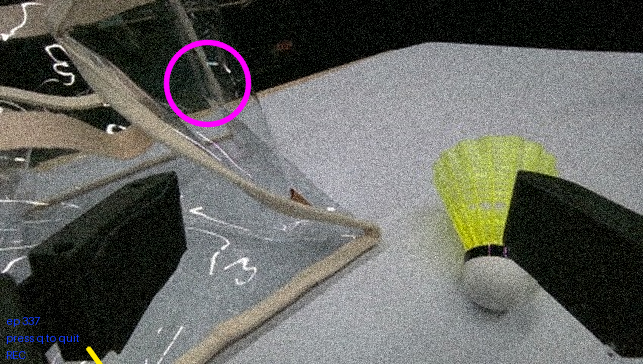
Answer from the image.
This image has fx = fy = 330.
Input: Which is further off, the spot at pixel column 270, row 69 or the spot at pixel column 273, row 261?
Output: From the camera's viewpoint, the farther of the spot at pixel column 270, row 69 and the spot at pixel column 273, row 261 is the spot at pixel column 270, row 69.
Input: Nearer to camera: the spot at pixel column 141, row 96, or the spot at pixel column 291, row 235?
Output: Of the spot at pixel column 291, row 235 and the spot at pixel column 141, row 96, the one nearer the lens is the spot at pixel column 141, row 96.
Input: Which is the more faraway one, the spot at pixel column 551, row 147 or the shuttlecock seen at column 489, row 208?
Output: Seen from the camera, of the spot at pixel column 551, row 147 and the shuttlecock seen at column 489, row 208 the further one is the spot at pixel column 551, row 147.
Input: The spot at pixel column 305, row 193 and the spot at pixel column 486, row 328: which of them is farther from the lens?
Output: When the spot at pixel column 305, row 193 and the spot at pixel column 486, row 328 are compared by camera distance, the farther is the spot at pixel column 305, row 193.
